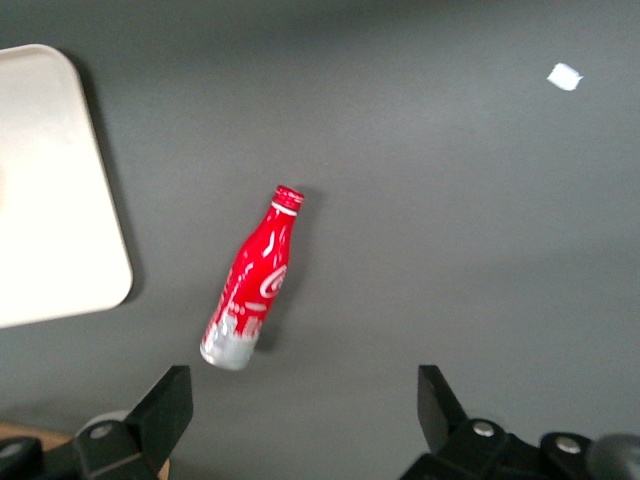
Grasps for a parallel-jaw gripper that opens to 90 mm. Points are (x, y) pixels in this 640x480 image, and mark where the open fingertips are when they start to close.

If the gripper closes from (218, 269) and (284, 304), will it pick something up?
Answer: Yes

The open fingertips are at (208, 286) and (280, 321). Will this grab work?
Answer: Yes

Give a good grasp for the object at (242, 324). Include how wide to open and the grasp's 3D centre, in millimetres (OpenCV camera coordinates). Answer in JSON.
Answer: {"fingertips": [[224, 261], [291, 288]], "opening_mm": 74, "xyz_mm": [-68, 35, 397]}

